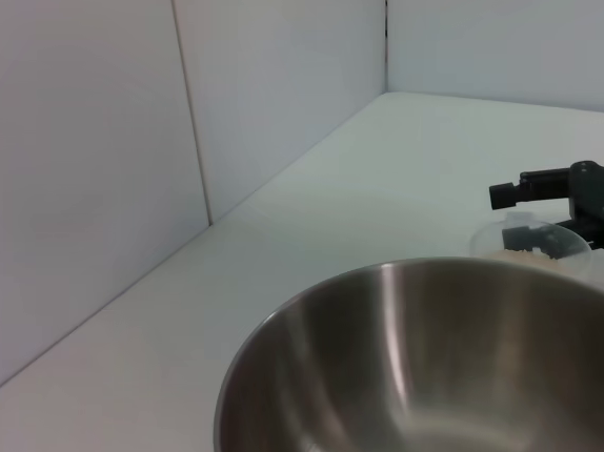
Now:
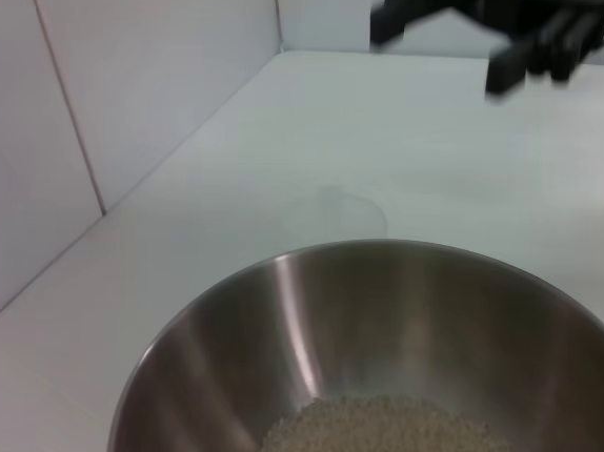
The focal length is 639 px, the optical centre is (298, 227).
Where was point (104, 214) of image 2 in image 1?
[211, 225]
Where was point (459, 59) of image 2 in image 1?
[562, 113]
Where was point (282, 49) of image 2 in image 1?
[386, 90]
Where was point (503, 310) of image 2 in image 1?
[601, 338]
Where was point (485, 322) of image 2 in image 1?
[581, 348]
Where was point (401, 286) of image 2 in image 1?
[499, 306]
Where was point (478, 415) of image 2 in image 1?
[565, 440]
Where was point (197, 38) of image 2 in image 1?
[312, 72]
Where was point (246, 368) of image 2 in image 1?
[344, 364]
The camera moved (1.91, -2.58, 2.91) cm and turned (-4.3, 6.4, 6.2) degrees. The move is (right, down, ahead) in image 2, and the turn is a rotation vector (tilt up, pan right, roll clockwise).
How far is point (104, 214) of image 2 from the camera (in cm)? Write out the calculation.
Same point in image 1: (211, 225)
Lens distortion: small
With the camera's turn undone = (211, 225) rotated by (4.3, -6.4, -6.2) degrees = (134, 190)
Shift in x = 134 - 104 = 30 px
Pixels from centre = 134 - 298 = -164 px
Depth = (focal length × move right - pixels from centre × move ahead) / shift = (639 × 1.91 - (-164) × 2.91) / 30 = (1220.49 - (-477.24)) / 30 = 1697.73 / 30 = 56.6 cm
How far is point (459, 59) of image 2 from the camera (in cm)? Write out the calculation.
Same point in image 1: (562, 113)
Lens distortion: small
With the camera's turn undone = (562, 113) rotated by (4.3, -6.4, -6.2) degrees = (470, 44)
Shift in y = 44 - 59 = -15 px
Pixels from centre = 44 - 227 = -183 px
Depth = (focal length × move down - pixels from centre × move ahead) / shift = (639 × (-2.58) - (-183) × 2.91) / (-15) = (-1648.62 - (-532.53)) / (-15) = -1116.09 / (-15) = 74.4 cm
